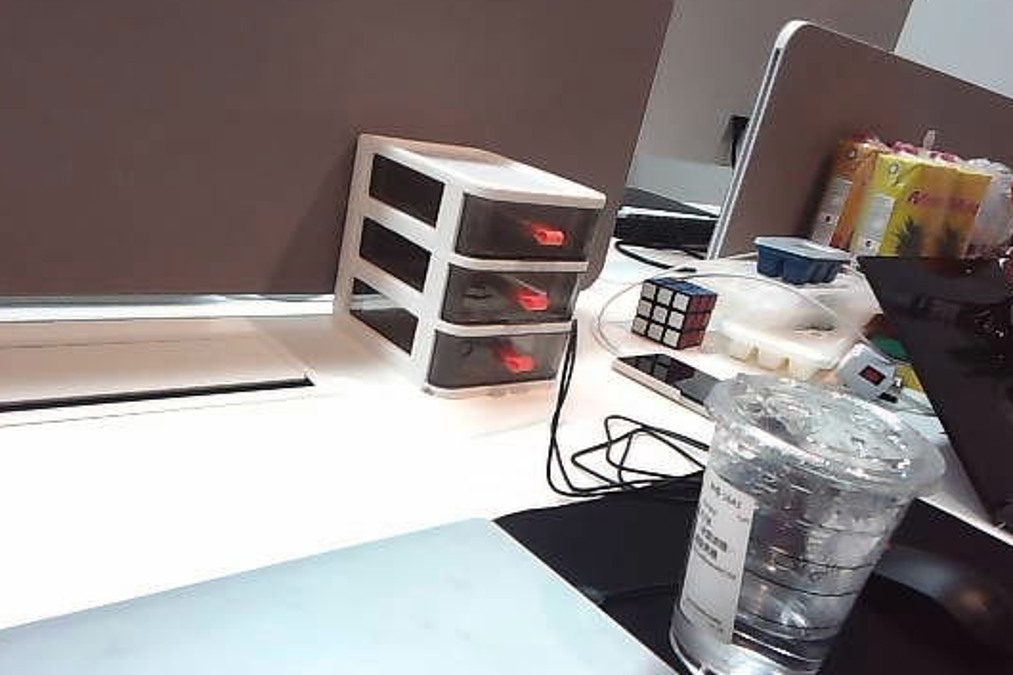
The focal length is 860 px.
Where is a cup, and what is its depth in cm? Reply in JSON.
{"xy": [794, 540], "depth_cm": 34.3}
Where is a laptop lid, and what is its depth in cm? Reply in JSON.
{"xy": [146, 674], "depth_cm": 29.2}
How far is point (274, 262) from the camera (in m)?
0.686
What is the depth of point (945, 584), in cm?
45.7
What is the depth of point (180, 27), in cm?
56.7
